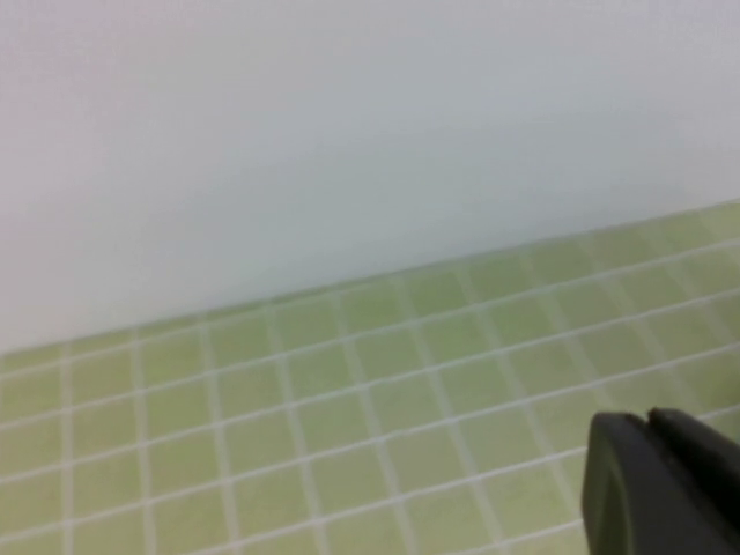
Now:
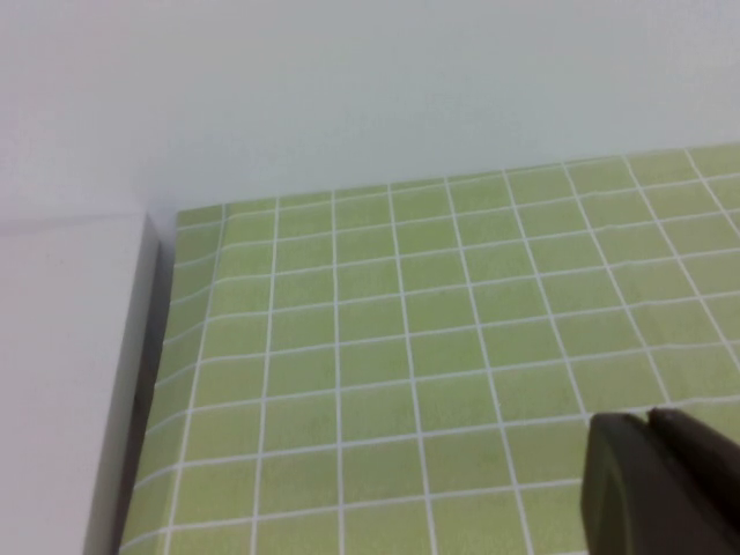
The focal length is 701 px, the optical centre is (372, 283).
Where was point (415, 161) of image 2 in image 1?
[196, 294]
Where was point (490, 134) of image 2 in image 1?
[277, 263]
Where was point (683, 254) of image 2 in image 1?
[480, 407]
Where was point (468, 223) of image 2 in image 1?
[257, 373]
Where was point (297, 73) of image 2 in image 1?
[27, 226]
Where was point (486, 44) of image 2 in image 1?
[251, 182]
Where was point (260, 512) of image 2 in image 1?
out of view
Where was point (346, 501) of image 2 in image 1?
out of view
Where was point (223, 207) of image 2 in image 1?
out of view
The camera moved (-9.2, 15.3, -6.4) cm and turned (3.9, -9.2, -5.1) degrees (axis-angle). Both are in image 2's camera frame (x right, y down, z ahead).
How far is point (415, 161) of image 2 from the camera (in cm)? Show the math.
Same point in image 1: (196, 294)
Lens distortion: small
With the camera's turn undone = (196, 294) rotated by (-3.9, 9.2, 5.1) degrees = (309, 331)
Disparity in y = 331 - 161 = 170 px
Pixels from centre = 331 - 283 = 48 px
Depth = (focal length × move down - pixels from centre × move ahead) / disparity = (701 × 15.3 - 48 × (-6.4)) / 170 = (10725.3 - (-307.2)) / 170 = 11032.5 / 170 = 64.9 cm
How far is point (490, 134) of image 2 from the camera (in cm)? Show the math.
Same point in image 1: (277, 263)
Lens distortion: small
With the camera's turn undone = (277, 263) rotated by (-3.9, 9.2, 5.1) degrees = (390, 307)
Disparity in y = 307 - 134 = 173 px
Pixels from centre = 307 - 283 = 24 px
Depth = (focal length × move down - pixels from centre × move ahead) / disparity = (701 × 15.3 - 24 × (-6.4)) / 173 = (10725.3 - (-153.6)) / 173 = 10878.9 / 173 = 62.9 cm
